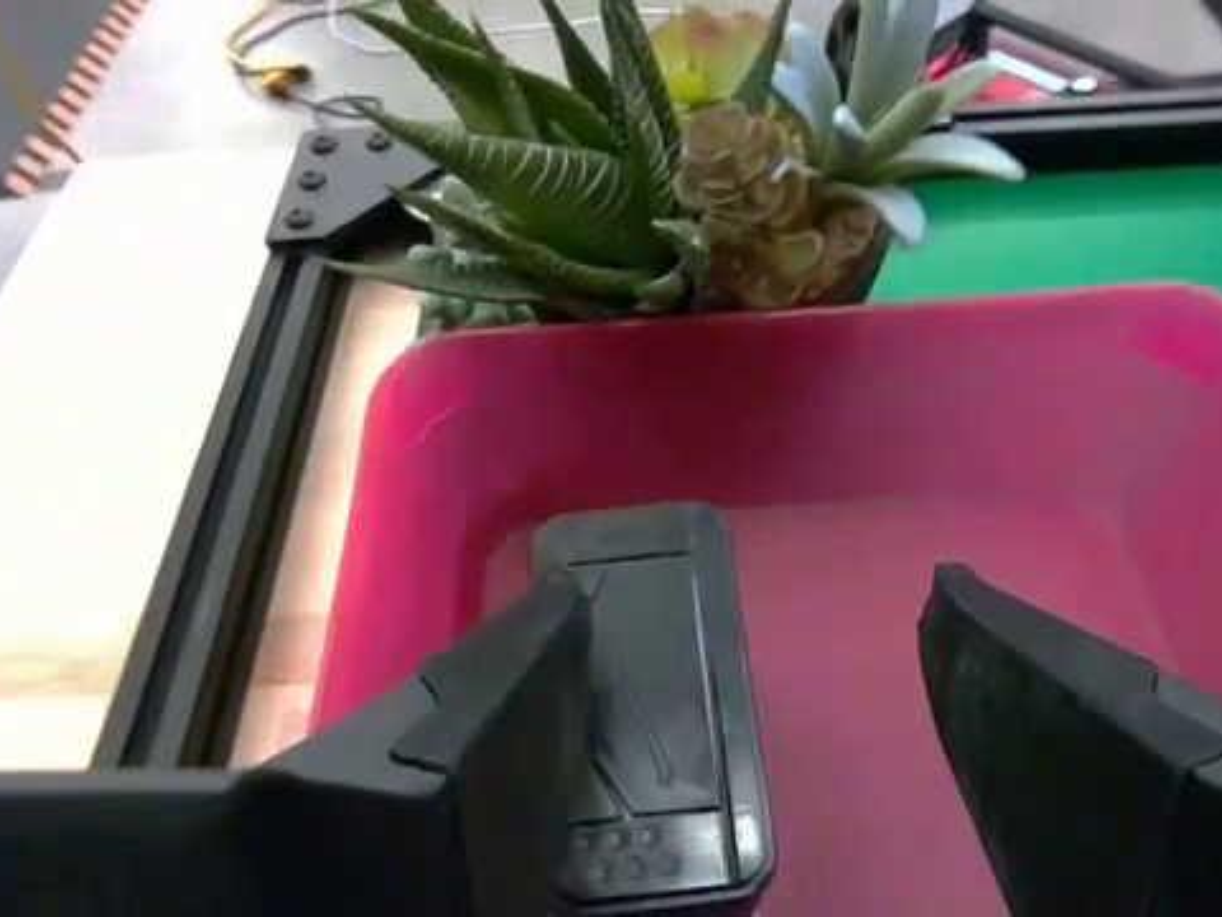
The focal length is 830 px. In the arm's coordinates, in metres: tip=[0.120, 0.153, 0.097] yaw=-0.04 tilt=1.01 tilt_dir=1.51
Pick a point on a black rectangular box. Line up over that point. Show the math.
Black rectangular box: at (658, 689)
Spot straight below the gripper: (743, 656)
Error right in the picture ≈ -0.013 m
Error up in the picture ≈ -0.005 m
Picture right, in the arm's axes = (cos(yaw), sin(yaw)) = (cos(-0.04), sin(-0.04)) = (0.999, -0.040)
Picture up, in the arm's axes = (-sin(yaw), cos(yaw)) = (0.040, 0.999)
Move = error right × picture right + error up × picture up = -0.013 × (0.999, -0.040) + (-0.005) × (0.040, 0.999) = (-0.013, -0.004) m
New position = tip + move = (0.120, 0.153) + (-0.013, -0.004) = (0.107, 0.149) m
Length of the move = √((-0.013)² + (-0.004)²) = 0.014 m
Lined up before the move (within 0.02 m)? 0.014 < 0.02, so yes
